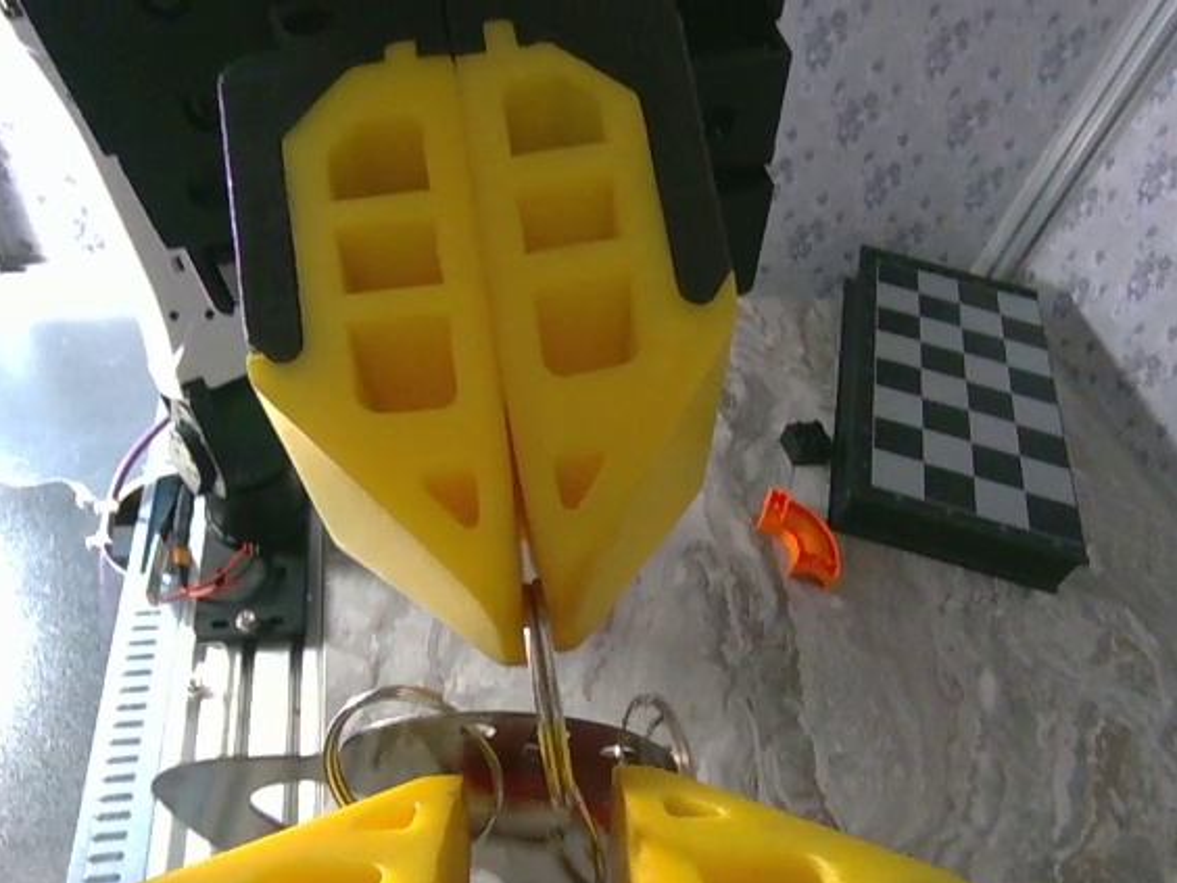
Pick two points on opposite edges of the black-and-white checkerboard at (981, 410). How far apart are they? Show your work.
True size ≈ 18.9 cm
Opposite edges: (840, 401), (1059, 416)
Size in pixels = √((1059 - 840)² + (416 - 401)²) = 220 px
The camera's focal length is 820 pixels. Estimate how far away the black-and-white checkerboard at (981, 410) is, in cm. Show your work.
Depth = focal length · true size / size in pixels = 820 · 18.9 / 220 = 70.4 cm
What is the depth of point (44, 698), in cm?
48.7
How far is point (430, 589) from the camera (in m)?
0.089
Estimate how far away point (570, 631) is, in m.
0.082
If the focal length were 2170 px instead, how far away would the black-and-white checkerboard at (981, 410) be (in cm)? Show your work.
Depth = focal length · true size / size in pixels = 2170 · 18.9 / 220 = 186.4 cm
